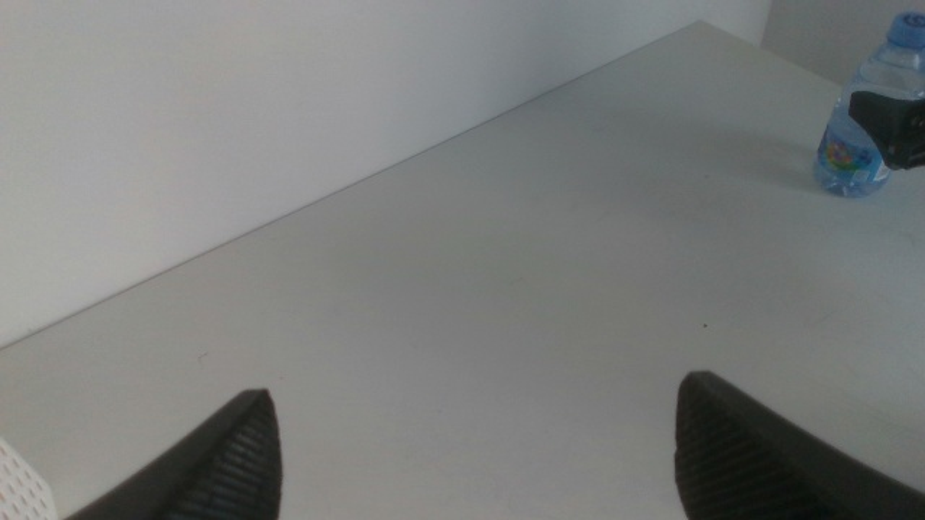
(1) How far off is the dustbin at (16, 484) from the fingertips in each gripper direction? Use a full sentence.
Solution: Along the gripper's own axes, the dustbin at (16, 484) is offset from the fingertips by 29.0 cm left, 21.3 cm down and 24.1 cm forward.
